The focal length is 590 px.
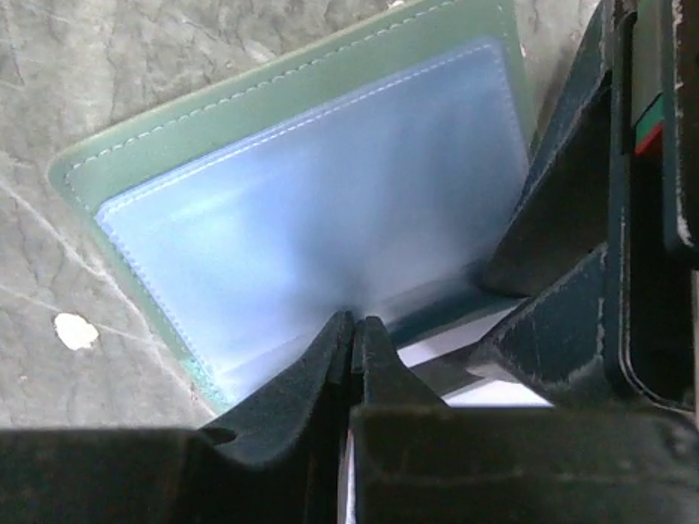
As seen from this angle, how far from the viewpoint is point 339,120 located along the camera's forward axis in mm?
132

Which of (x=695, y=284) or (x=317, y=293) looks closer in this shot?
(x=695, y=284)

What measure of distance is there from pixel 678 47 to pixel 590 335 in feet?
0.130

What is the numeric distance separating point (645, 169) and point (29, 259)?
12.8cm

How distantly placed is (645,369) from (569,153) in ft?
0.162

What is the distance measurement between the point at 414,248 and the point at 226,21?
2.68 inches

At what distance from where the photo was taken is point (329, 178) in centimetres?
13.7

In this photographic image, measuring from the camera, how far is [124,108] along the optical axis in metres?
0.125

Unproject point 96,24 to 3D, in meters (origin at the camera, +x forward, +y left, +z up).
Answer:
(0.117, 0.050, 0.047)

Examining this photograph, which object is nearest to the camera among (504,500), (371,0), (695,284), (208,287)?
(504,500)

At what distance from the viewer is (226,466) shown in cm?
4.0

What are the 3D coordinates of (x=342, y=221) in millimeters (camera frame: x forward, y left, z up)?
(142, 1, 10)

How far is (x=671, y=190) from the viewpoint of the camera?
0.062 m

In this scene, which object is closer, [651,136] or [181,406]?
[651,136]

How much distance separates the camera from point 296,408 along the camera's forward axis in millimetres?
87

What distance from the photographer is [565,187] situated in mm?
112

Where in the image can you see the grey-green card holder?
[263,182]

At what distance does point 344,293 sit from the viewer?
151 millimetres
